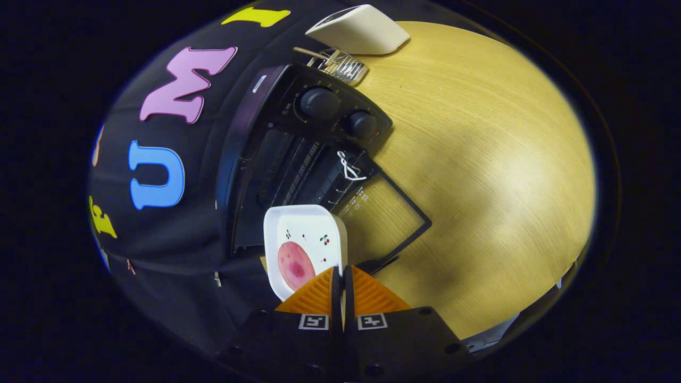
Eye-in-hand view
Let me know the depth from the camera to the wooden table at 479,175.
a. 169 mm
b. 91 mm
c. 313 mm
a
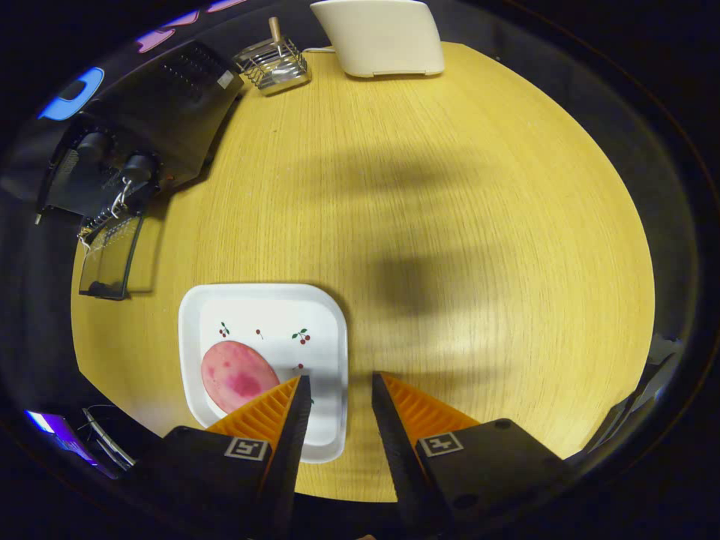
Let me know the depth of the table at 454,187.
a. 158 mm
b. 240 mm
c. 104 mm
a
